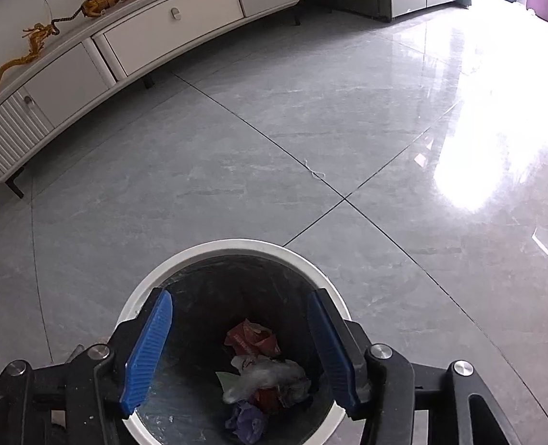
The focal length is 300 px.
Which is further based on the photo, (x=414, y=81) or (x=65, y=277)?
(x=414, y=81)

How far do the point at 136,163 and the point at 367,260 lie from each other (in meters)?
0.719

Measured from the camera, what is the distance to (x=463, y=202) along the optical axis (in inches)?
23.24

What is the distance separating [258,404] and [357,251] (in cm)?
34.5

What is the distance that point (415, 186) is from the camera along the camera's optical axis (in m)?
0.636

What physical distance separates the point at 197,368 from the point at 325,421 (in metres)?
0.235

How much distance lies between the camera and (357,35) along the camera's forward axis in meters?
1.098

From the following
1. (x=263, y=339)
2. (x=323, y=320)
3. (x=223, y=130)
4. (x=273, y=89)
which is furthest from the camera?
(x=273, y=89)

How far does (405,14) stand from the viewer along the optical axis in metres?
1.226

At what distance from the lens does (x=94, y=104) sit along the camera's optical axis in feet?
2.984

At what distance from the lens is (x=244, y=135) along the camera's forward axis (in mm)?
818

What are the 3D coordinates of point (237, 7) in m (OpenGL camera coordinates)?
(-0.126, 0.902, -1.000)

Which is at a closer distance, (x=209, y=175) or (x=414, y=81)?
(x=209, y=175)

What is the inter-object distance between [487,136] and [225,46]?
1153 millimetres

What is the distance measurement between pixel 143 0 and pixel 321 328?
1164 mm

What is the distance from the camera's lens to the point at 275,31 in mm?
1222

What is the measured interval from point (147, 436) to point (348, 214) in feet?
1.788

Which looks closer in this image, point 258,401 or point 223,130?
point 258,401

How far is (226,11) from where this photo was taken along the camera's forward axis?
3.243 ft

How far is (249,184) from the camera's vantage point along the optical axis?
71.5cm

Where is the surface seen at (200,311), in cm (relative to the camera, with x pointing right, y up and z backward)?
(-9.5, -11.7, -37.0)

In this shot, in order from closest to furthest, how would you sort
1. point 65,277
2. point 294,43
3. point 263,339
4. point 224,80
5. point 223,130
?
point 263,339
point 65,277
point 223,130
point 224,80
point 294,43

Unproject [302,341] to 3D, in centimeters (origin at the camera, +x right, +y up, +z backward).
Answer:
(4.0, -15.6, -36.7)
